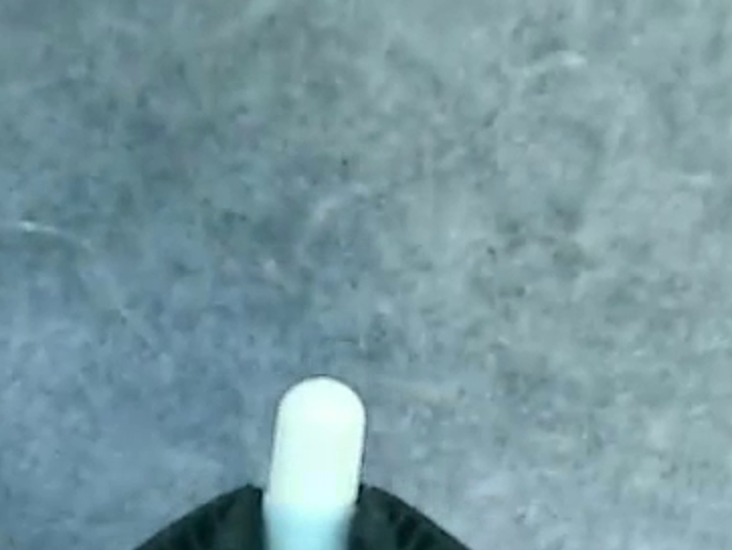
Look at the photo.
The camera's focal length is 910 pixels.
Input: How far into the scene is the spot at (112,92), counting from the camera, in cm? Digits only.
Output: 14.2
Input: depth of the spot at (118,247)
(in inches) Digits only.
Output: 5.6
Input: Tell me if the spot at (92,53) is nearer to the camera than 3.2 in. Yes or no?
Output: no
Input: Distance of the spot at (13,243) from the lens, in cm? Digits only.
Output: 14.4
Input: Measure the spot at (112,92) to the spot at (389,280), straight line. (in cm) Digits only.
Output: 5.1
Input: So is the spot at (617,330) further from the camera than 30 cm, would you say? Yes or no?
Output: no
